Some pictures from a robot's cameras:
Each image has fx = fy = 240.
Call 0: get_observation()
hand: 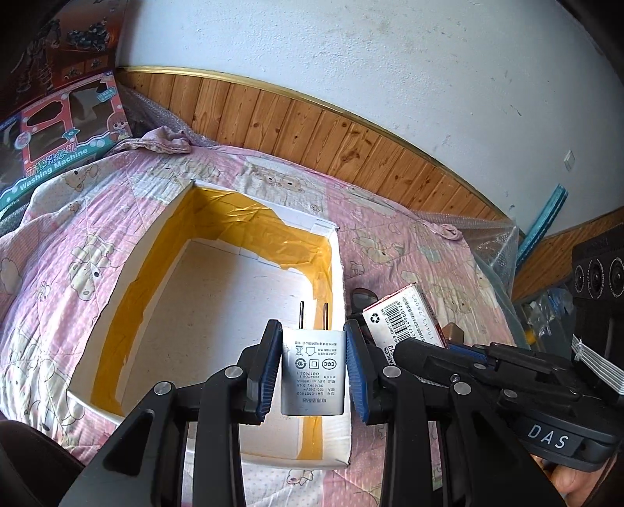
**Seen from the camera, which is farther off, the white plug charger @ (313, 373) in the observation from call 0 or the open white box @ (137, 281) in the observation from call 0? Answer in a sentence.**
Of the white plug charger @ (313, 373) in the observation from call 0 and the open white box @ (137, 281) in the observation from call 0, the one with the larger depth is the open white box.

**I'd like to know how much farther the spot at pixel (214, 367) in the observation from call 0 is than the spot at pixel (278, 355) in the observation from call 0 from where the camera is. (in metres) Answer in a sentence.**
The depth gap between the spot at pixel (278, 355) in the observation from call 0 and the farther spot at pixel (214, 367) in the observation from call 0 is 0.157 m.

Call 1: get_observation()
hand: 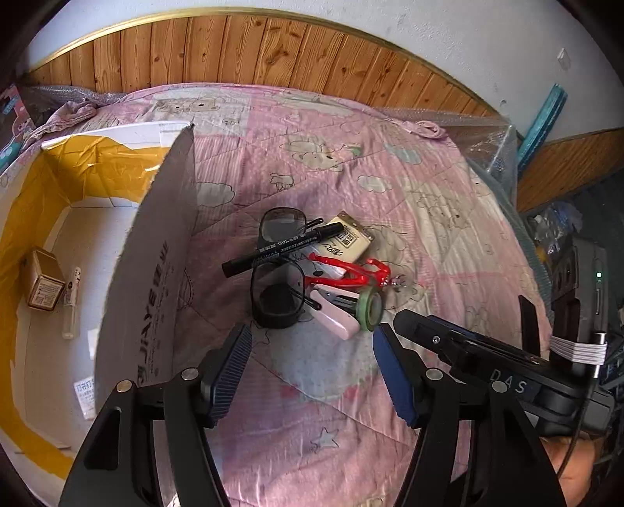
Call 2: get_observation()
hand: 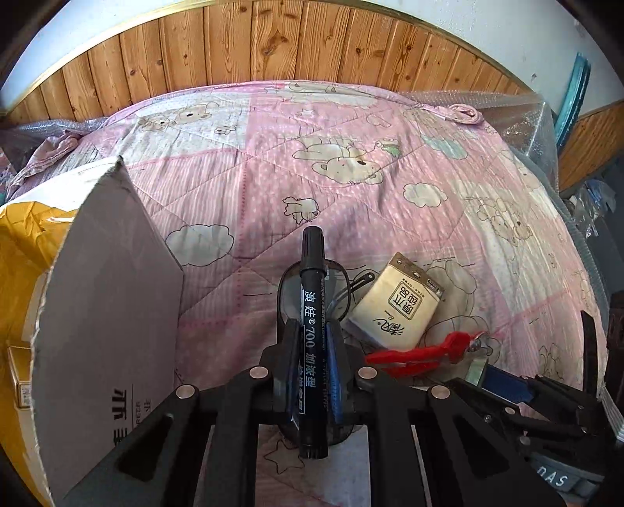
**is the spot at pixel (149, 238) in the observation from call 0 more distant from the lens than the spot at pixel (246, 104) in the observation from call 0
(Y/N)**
N

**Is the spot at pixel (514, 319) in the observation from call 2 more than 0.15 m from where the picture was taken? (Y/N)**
Y

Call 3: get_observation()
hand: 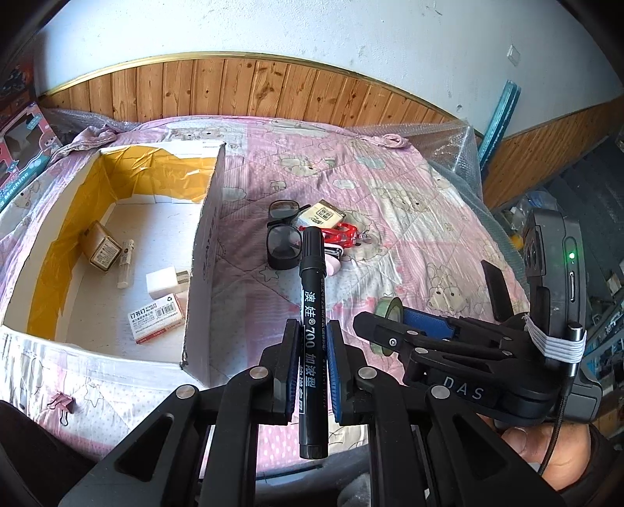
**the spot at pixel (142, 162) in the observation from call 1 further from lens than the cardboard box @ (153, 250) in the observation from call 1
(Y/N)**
Y

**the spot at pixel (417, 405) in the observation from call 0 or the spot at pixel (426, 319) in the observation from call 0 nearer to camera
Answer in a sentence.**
Between the spot at pixel (417, 405) in the observation from call 0 and the spot at pixel (426, 319) in the observation from call 0, the one more in the foreground is the spot at pixel (417, 405) in the observation from call 0.

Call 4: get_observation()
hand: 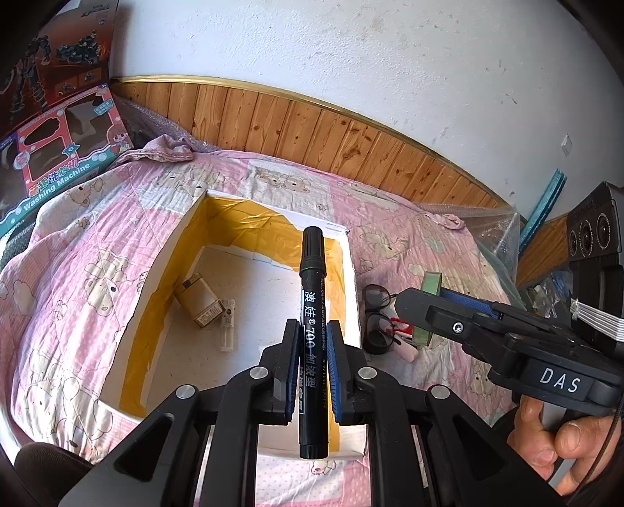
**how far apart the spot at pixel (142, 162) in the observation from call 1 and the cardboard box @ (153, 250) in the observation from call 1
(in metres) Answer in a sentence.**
In the real scene, the spot at pixel (142, 162) in the observation from call 1 and the cardboard box @ (153, 250) in the observation from call 1 are separated by 0.131 m, point to point.

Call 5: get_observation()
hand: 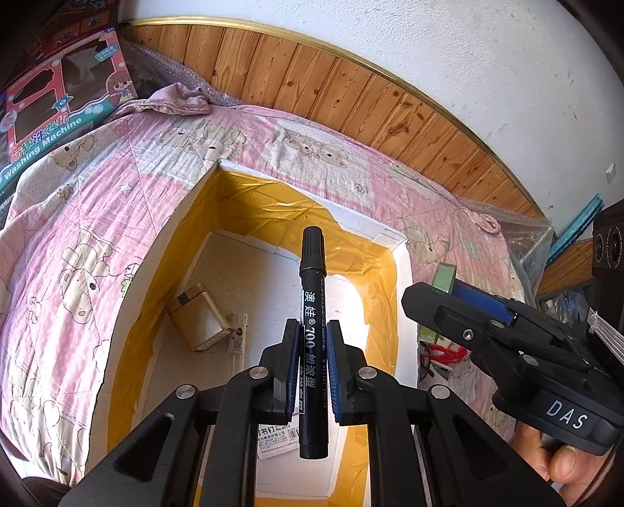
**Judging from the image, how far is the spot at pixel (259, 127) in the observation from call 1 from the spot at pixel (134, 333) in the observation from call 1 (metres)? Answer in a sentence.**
Going straight from the spot at pixel (259, 127) in the observation from call 1 to the spot at pixel (134, 333) in the observation from call 1 covers 0.407 m.

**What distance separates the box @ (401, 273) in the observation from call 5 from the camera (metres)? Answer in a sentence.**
The depth of the box @ (401, 273) in the observation from call 5 is 0.244 m.

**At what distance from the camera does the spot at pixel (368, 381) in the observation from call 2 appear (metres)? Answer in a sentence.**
The camera is separated from the spot at pixel (368, 381) in the observation from call 2 by 0.075 m.

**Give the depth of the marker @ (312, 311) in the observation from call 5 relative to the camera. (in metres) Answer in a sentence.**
The marker @ (312, 311) in the observation from call 5 is at a depth of 0.123 m.

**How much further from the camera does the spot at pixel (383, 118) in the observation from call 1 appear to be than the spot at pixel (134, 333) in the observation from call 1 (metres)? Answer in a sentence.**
The distance from the camera to the spot at pixel (383, 118) in the observation from call 1 exceeds that to the spot at pixel (134, 333) in the observation from call 1 by 0.473 m.

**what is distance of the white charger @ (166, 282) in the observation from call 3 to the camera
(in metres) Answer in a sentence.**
The range from the camera to the white charger @ (166, 282) in the observation from call 3 is 0.256 m.

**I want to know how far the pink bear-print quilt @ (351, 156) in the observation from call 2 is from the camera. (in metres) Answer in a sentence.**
Relative to the camera, the pink bear-print quilt @ (351, 156) in the observation from call 2 sits at a depth of 0.288 m.

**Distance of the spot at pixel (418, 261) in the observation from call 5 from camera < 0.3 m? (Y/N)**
N

